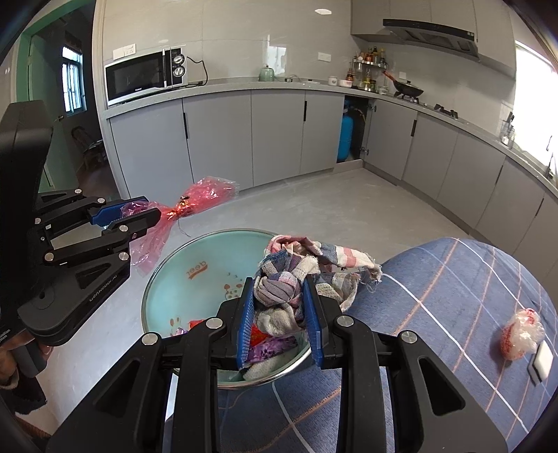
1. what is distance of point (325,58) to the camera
1.61 m.
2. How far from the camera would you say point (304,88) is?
1.15 m.
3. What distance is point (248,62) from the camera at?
1.34 m.
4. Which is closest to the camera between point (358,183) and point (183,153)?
Point (183,153).
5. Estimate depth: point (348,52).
1.65 m.
